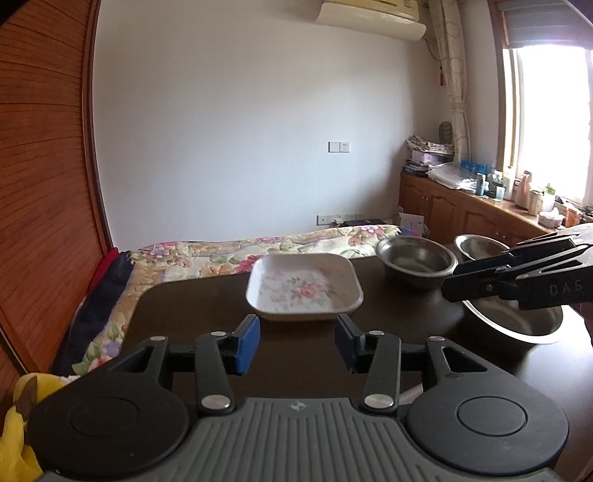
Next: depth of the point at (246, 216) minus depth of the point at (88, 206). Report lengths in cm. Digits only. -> 125
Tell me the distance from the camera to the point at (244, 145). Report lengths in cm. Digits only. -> 187
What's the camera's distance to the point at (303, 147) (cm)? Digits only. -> 198
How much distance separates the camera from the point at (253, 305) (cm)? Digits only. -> 34
